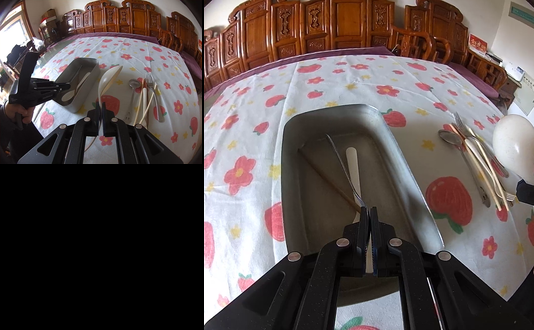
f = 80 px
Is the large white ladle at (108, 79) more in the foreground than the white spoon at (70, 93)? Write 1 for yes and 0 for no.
1
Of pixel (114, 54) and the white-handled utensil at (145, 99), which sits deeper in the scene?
It would be pixel (114, 54).
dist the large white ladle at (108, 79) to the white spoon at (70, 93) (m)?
Looks like 0.185 m.
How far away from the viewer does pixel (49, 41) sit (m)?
I'd estimate 1.280 m.
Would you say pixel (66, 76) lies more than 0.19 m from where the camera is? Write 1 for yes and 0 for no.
1
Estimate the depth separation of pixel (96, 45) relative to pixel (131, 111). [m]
Pixel (96, 45) sits 0.297 m further back.
